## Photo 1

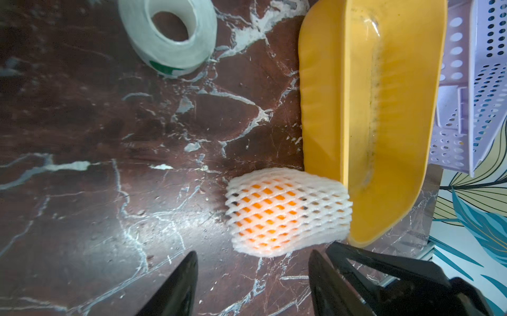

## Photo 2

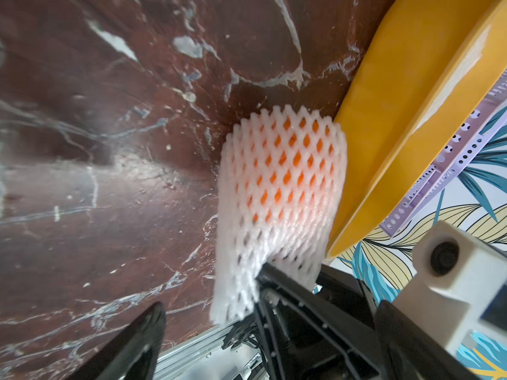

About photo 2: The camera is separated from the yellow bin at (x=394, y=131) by 5.5 inches.
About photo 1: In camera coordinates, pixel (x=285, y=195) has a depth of 5.4 inches.
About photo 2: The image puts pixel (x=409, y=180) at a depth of 10.4 inches.
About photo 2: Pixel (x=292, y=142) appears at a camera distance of 4.5 inches.
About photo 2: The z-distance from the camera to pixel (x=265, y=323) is 4.9 inches.
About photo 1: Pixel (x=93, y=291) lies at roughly 5.3 inches from the camera.
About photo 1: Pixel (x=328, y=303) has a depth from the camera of 3.0 inches.
